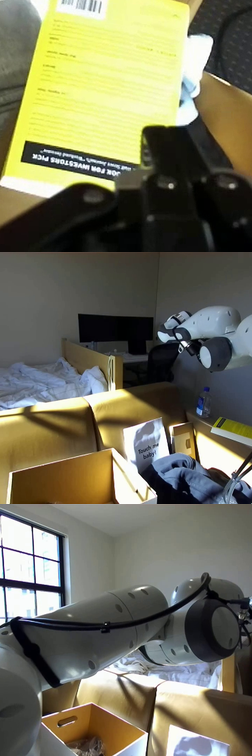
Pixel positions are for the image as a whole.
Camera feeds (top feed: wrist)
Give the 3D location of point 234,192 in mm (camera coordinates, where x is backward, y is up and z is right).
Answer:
(-128, -16, 25)

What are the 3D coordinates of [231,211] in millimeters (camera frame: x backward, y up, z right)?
(-119, -19, 23)

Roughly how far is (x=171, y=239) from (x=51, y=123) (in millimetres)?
355

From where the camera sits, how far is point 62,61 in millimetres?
471

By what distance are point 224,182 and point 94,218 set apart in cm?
3.6

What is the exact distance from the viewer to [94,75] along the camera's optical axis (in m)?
0.471

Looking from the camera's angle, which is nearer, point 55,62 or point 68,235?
point 68,235

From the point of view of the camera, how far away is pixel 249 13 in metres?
1.474

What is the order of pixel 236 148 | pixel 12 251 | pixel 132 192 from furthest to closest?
1. pixel 236 148
2. pixel 132 192
3. pixel 12 251

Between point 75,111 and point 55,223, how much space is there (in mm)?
348

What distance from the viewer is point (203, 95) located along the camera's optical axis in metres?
0.798

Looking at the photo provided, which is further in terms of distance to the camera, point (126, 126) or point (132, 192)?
point (126, 126)

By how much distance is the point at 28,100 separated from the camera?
1.482 ft

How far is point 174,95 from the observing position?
481 mm

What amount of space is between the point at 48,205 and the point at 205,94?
0.700m

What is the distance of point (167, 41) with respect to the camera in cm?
49.9

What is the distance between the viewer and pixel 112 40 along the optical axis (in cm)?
48.8

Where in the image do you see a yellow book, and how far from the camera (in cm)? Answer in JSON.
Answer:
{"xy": [109, 76], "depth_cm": 47.3}
